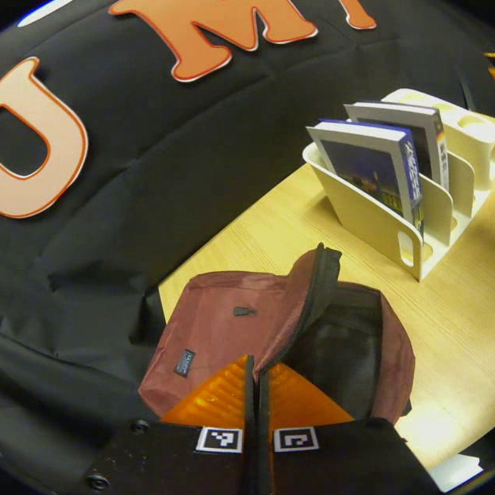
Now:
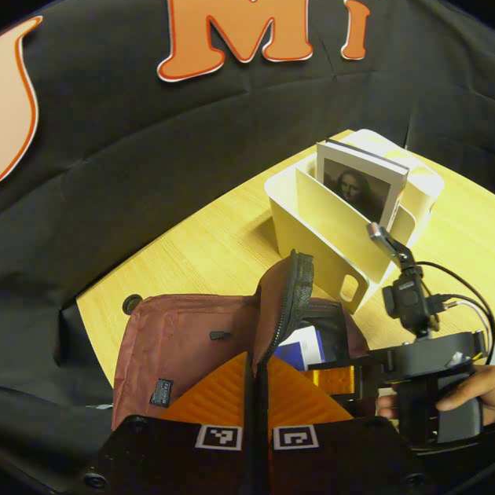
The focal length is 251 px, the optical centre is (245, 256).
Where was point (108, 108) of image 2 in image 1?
[145, 114]
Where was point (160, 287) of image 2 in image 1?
[229, 267]
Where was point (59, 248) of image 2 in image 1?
[133, 237]
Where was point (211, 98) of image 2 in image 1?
[238, 87]
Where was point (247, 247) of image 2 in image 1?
[311, 222]
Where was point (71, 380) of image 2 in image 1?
[142, 358]
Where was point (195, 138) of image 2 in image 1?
[237, 125]
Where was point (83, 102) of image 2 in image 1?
[120, 113]
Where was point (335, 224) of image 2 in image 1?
hidden
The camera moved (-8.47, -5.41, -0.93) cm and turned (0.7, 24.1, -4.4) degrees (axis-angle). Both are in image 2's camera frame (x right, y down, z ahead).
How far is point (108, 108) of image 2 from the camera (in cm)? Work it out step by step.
Same point in image 1: (145, 114)
Lens distortion: too large to triangulate
Depth by eye ≈ 26.2 cm
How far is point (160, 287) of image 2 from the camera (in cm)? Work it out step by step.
Same point in image 1: (229, 267)
Lens distortion: too large to triangulate
Depth by eye ≈ 53.2 cm
